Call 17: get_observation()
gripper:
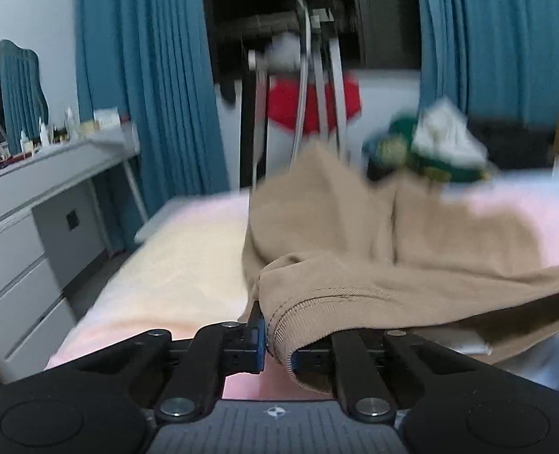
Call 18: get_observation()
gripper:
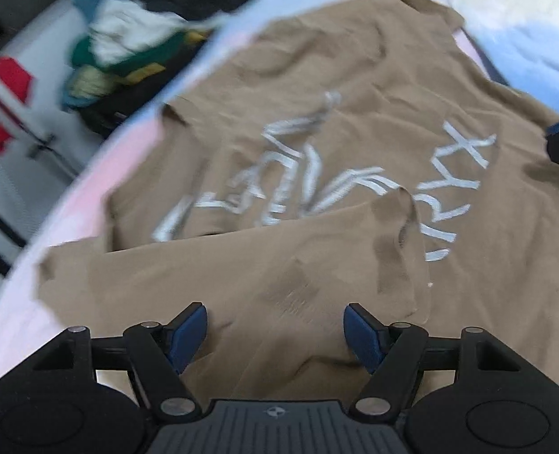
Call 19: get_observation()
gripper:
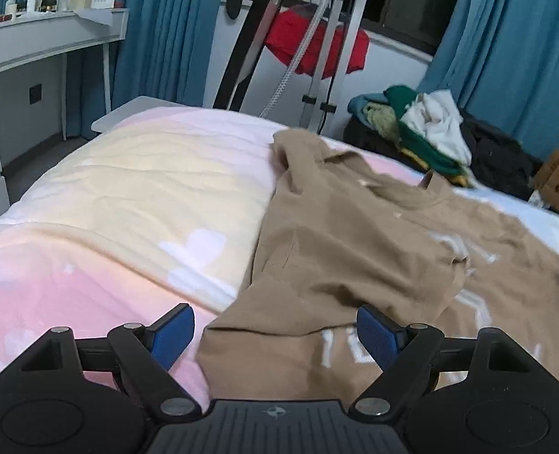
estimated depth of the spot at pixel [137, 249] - 0.24 meters.
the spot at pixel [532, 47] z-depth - 1.14 meters.
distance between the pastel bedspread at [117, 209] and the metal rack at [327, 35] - 1.07 meters.
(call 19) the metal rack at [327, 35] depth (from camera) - 1.04 meters.
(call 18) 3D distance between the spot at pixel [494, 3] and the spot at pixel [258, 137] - 0.42 meters.
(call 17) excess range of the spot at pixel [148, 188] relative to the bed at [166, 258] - 1.30 meters.
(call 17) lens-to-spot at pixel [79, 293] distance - 1.52 meters.
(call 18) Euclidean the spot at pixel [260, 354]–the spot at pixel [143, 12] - 1.12 meters.
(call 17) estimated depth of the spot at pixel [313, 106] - 1.26 meters.
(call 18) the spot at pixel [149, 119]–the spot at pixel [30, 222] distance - 1.23 meters.
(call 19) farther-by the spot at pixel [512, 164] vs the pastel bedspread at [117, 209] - 0.80 meters.
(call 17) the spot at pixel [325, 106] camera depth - 1.22 meters.
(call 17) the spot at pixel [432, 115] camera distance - 1.24 meters.
